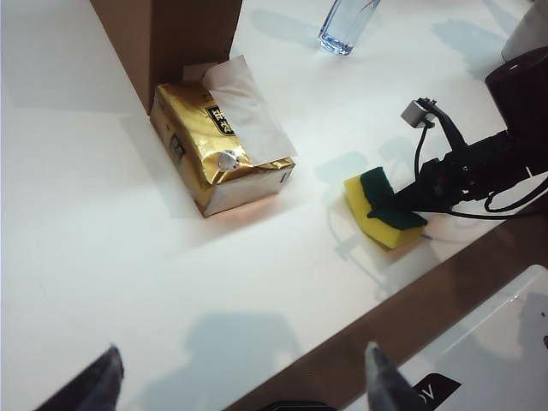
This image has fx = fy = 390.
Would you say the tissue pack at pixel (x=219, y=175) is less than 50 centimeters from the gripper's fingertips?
yes

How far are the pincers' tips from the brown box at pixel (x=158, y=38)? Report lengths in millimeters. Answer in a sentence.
The distance from the fingertips to the brown box at pixel (x=158, y=38) is 349 millimeters.

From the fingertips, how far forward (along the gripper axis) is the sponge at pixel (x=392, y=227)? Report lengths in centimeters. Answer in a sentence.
Measured along the approach axis, the fingertips are short of the sponge at pixel (x=392, y=227) by 31.6 centimeters.

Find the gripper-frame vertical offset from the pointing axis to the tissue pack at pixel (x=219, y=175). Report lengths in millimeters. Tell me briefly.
It's 72 millimeters down in the gripper's frame.

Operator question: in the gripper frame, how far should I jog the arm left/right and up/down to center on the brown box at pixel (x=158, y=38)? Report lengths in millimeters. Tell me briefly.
The gripper should go 108 millimeters left and 40 millimeters up.

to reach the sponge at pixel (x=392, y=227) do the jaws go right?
yes

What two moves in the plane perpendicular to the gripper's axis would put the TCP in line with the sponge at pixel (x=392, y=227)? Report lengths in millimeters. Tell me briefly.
It's 134 millimeters right and 158 millimeters down.

